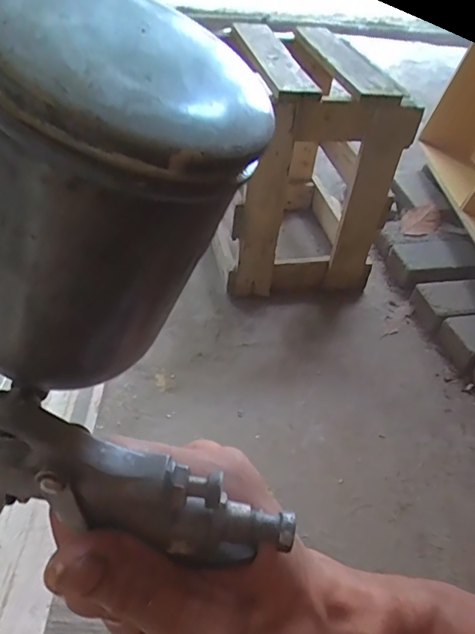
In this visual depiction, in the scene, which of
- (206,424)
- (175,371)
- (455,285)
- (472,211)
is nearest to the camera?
(206,424)

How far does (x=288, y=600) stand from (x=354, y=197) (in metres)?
0.835

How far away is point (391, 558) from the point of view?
0.687 metres

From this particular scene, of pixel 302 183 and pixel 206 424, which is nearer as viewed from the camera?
pixel 206 424

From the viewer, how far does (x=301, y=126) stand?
0.804 m

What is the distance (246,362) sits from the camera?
93.0cm

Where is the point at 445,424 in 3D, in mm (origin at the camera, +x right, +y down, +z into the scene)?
(372, 192, 873)

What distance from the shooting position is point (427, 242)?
1168mm

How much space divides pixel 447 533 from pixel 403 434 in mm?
172

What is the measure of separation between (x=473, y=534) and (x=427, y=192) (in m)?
0.856

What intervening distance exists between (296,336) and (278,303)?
0.097 meters

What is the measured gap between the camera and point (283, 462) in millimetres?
776

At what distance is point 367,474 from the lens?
0.780m

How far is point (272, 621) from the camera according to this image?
0.594 feet

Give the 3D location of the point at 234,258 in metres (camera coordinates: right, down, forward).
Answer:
(-0.005, -0.119, 0.992)

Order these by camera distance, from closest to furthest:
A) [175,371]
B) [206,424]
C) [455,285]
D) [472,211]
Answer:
[206,424] → [175,371] → [455,285] → [472,211]

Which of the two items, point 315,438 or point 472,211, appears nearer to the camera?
point 315,438

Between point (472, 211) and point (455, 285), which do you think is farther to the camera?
point (472, 211)

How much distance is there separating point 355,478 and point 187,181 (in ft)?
2.446

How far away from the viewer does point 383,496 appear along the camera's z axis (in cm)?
75.4

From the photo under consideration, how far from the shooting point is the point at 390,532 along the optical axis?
71.7 cm

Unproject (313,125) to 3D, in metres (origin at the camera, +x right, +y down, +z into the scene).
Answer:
(0.125, -0.315, 0.802)

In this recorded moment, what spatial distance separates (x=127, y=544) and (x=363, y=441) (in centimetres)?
72.6
